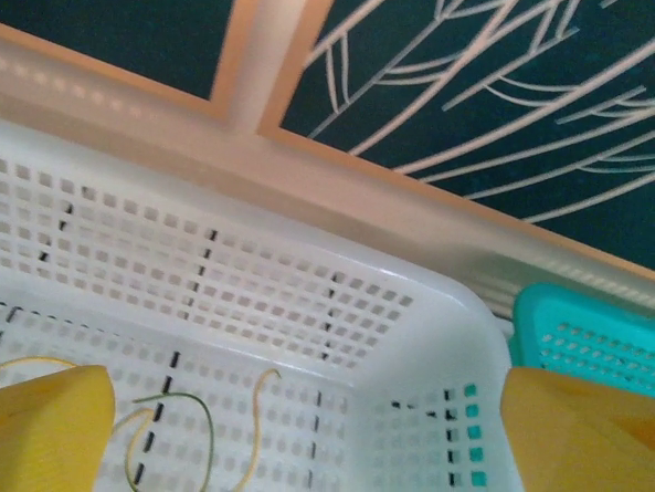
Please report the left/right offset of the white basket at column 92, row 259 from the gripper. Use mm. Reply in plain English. The TCP must translate sideways to align with the white basket at column 92, row 259, by 121 millimetres to the left.
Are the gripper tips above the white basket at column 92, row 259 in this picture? No.
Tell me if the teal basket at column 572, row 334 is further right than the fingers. yes
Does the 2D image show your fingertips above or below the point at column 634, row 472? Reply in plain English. The fingertips appear above the point at column 634, row 472 in the 2D image.
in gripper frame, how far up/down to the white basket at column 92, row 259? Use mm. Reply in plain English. The gripper's vertical error to the white basket at column 92, row 259, expressed in its own frame, is 54 millimetres down.
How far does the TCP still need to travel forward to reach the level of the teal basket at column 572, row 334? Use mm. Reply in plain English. In the pointing direction, the distance still to close between the jaws and the teal basket at column 572, row 334 is 158 millimetres.
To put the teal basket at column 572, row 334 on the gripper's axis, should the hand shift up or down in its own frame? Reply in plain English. In gripper coordinates, pointing straight at the teal basket at column 572, row 334 requires the gripper to move down.
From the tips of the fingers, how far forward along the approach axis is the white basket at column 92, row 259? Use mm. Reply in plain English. Along the tool axis, the white basket at column 92, row 259 sits beyond the tool tip by 145 millimetres.
